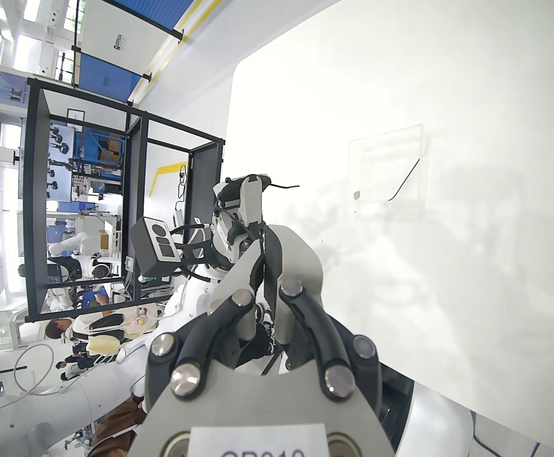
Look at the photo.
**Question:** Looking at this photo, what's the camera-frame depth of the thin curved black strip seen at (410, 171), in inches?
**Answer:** 11.0 inches

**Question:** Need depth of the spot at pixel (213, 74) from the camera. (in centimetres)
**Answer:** 232.7 centimetres

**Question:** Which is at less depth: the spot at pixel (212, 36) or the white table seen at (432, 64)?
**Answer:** the white table seen at (432, 64)

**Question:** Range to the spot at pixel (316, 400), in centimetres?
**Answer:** 5.5 centimetres

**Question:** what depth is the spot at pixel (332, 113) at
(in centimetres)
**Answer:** 37.3 centimetres

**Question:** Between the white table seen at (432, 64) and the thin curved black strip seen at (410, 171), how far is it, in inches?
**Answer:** 6.0 inches

